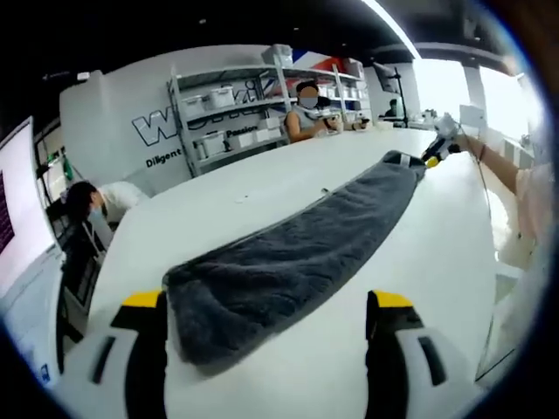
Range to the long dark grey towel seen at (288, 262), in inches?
8.8 in.
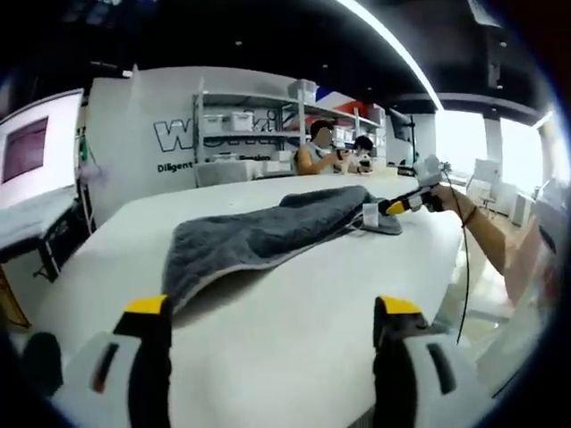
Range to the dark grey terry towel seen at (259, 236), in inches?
11.1 in.
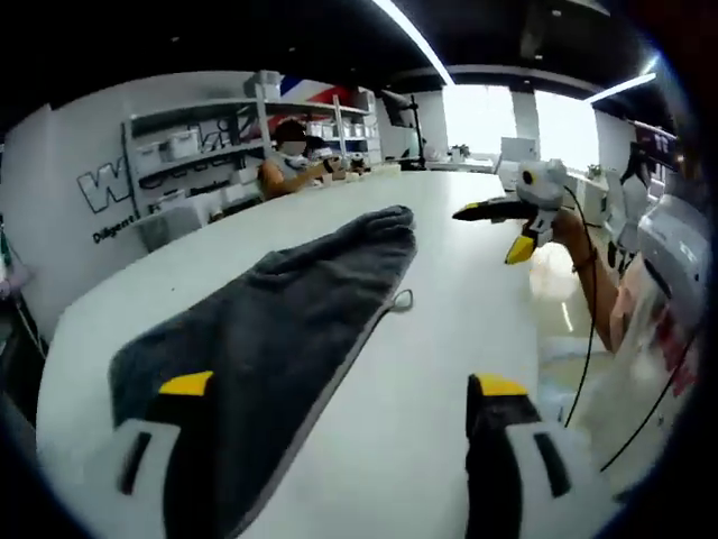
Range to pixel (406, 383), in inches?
7.1 in.
